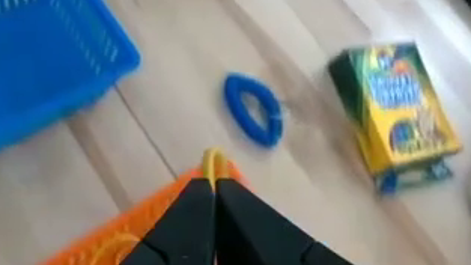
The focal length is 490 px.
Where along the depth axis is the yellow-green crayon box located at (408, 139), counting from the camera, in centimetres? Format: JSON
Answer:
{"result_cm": 36.9}
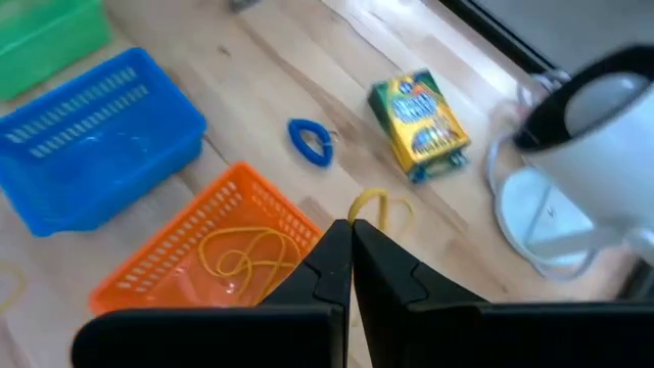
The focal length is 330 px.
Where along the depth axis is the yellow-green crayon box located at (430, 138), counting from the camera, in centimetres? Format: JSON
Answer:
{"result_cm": 34.5}
